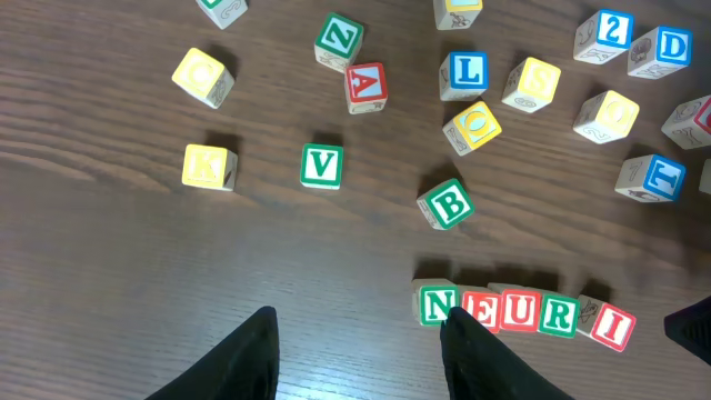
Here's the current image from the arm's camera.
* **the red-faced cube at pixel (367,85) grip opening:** 3.1 cm
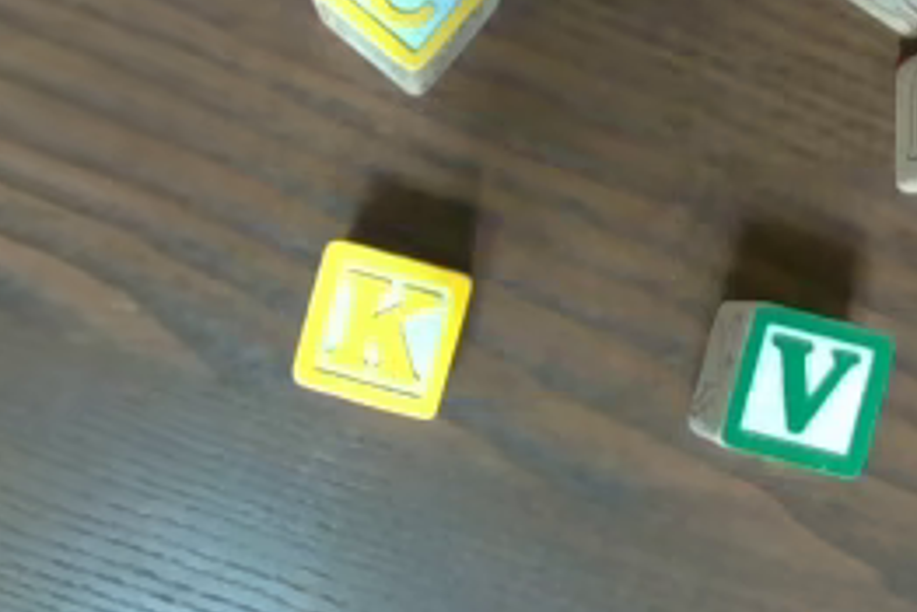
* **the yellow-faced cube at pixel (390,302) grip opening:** 3.0 cm
